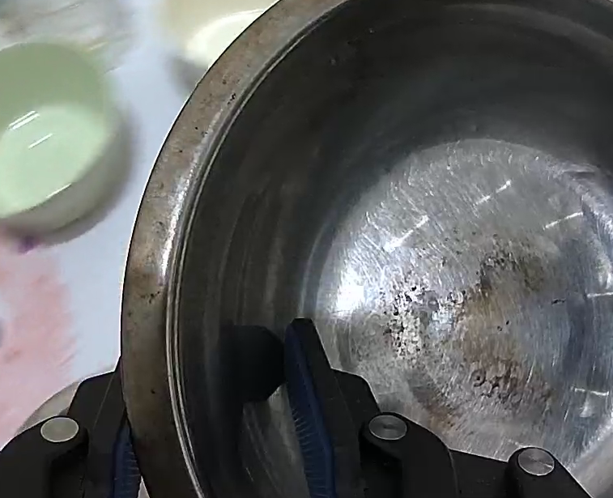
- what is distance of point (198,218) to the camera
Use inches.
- About 3.7 inches.
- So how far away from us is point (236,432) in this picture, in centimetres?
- About 10.7 centimetres.
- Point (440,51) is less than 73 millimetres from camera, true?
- No.
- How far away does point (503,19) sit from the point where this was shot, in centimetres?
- About 11.9 centimetres.
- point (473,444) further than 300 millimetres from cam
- No.
